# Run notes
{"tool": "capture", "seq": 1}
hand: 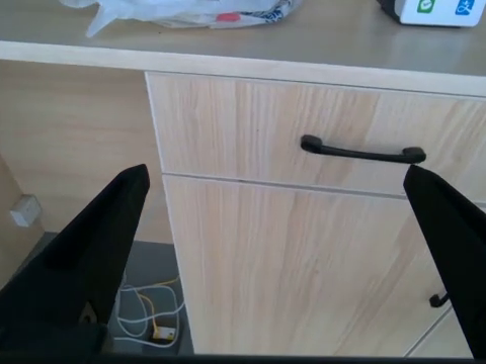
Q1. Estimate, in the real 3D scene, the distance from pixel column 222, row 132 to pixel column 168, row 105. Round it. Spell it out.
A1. Six centimetres.

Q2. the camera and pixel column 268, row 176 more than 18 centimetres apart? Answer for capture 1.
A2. Yes.

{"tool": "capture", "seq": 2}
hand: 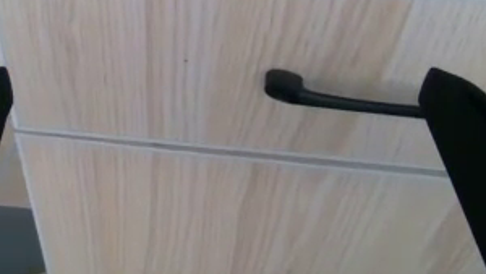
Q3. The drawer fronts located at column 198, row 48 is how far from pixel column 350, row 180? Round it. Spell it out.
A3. Fifteen centimetres.

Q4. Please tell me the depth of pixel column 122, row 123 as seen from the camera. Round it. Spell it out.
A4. Thirty-five centimetres.

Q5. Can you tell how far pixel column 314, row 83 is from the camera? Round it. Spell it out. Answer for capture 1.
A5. Thirty-two centimetres.

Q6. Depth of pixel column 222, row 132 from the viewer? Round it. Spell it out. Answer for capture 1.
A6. Thirty-seven centimetres.

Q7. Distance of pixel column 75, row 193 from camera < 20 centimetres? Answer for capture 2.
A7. No.

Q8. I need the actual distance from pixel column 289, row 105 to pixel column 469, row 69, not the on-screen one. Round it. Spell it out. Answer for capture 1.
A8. Seventeen centimetres.

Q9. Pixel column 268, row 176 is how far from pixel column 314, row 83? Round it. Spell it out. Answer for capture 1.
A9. Thirteen centimetres.

